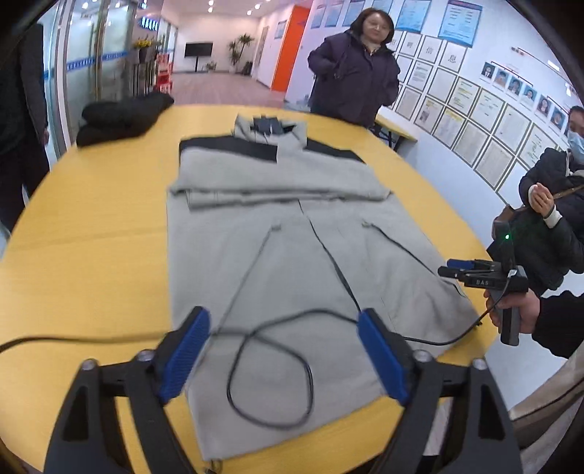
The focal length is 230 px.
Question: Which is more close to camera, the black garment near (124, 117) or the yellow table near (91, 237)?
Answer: The yellow table

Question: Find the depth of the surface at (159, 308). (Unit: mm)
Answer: 249 mm

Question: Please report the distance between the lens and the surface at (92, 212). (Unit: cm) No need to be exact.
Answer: 31 cm

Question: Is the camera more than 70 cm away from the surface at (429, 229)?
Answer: No

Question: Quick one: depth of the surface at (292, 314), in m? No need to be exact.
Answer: 0.29 m

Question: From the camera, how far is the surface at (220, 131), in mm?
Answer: 630 mm

